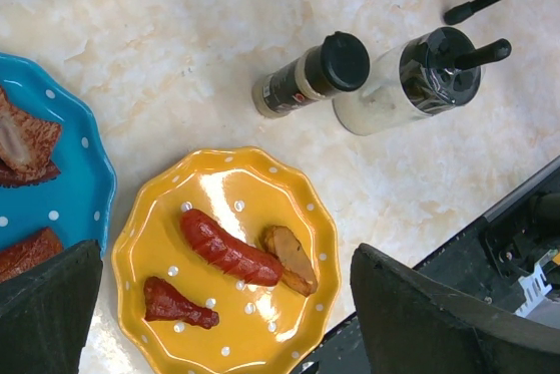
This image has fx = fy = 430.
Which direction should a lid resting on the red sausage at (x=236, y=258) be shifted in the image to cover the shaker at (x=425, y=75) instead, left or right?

right

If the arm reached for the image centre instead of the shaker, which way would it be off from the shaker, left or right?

left

